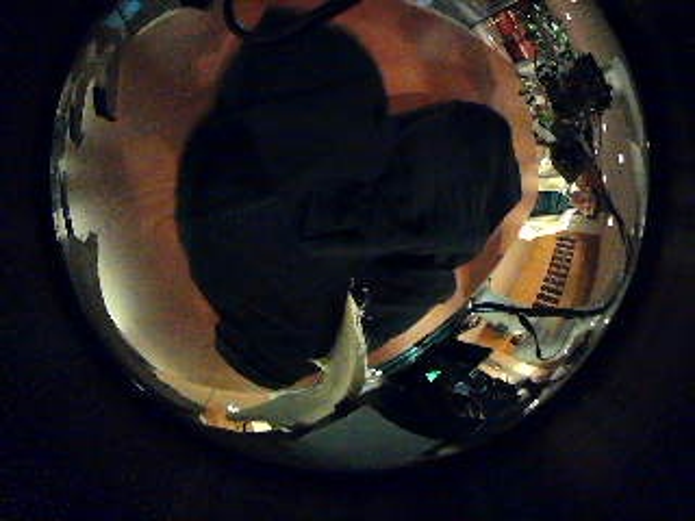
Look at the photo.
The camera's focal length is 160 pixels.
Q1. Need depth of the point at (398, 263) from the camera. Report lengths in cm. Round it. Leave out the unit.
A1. 15

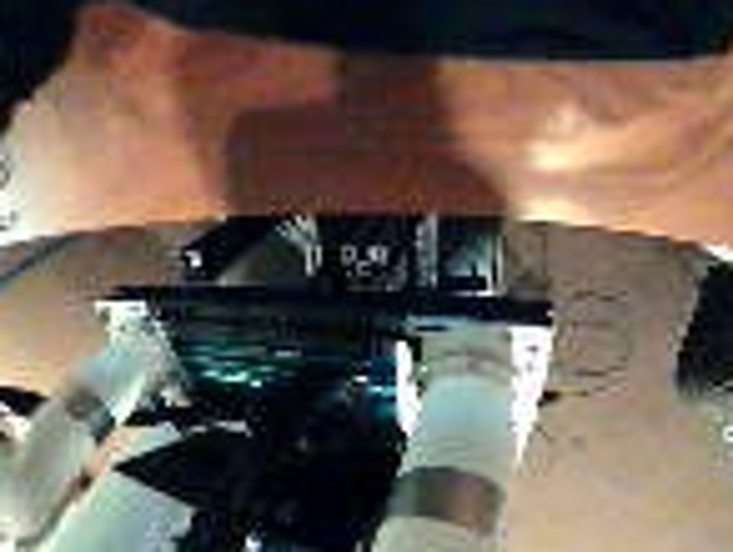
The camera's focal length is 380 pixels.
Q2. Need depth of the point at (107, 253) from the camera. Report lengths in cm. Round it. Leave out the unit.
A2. 157

